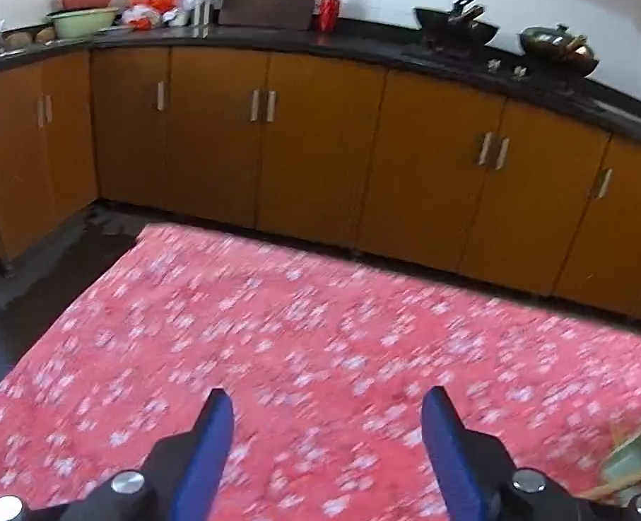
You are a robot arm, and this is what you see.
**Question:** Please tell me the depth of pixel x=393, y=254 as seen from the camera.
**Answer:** about 1.574 meters

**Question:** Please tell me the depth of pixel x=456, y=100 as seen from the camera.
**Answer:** about 1.240 meters

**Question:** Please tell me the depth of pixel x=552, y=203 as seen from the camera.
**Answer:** about 1.314 meters

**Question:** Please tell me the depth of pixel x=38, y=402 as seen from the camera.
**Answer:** about 0.225 meters

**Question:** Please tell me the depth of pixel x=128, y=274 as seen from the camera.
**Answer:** about 0.349 meters

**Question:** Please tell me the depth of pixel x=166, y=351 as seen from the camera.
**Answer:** about 0.287 meters

